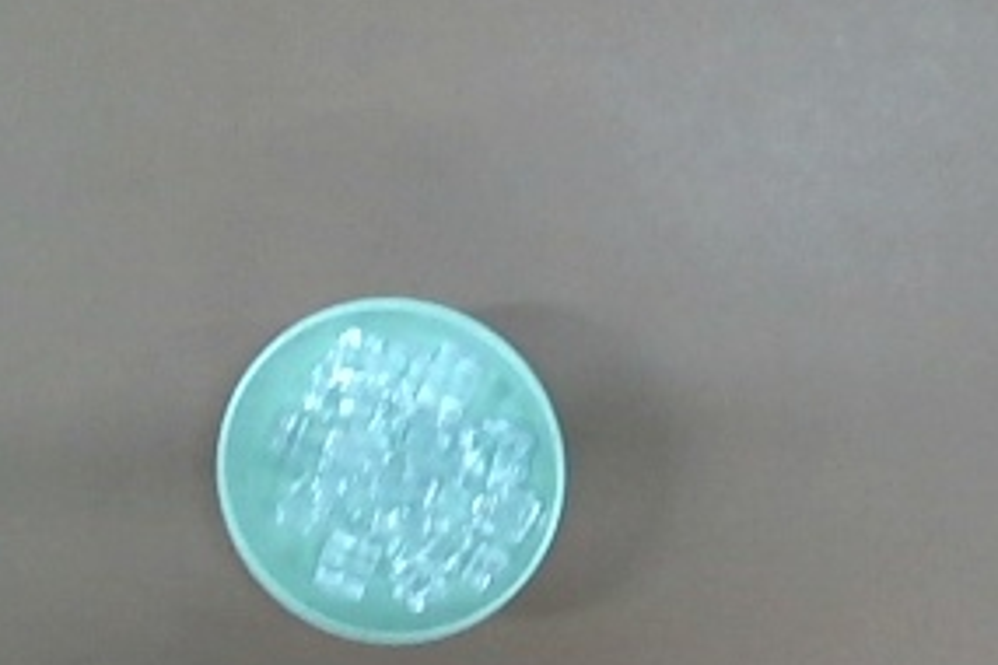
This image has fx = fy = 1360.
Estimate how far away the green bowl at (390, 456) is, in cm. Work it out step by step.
Actual size ~ 13.5 cm
Edge pixels: (218, 470), (565, 470)
Size in the image = 565 - 218 = 347 px
Depth = focal length * actual size / size in the image = 1360 * 13.5 / 347 = 52.9 cm
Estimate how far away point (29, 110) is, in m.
0.553
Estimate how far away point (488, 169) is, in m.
0.562
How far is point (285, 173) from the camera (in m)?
0.560
